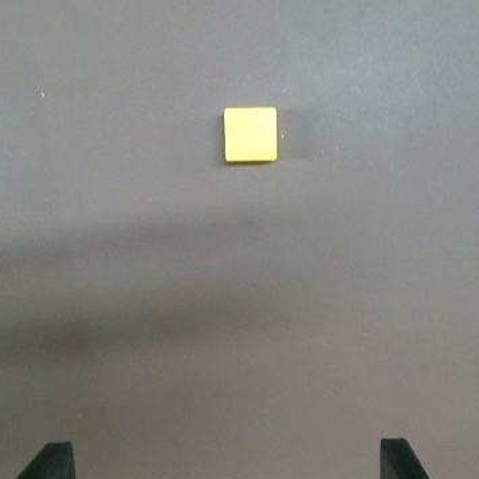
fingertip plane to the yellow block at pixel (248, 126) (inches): 14
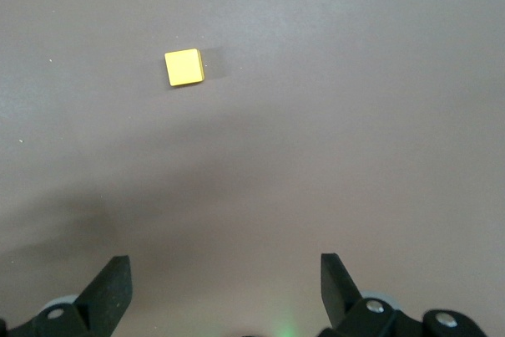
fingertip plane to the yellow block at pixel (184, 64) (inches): 14
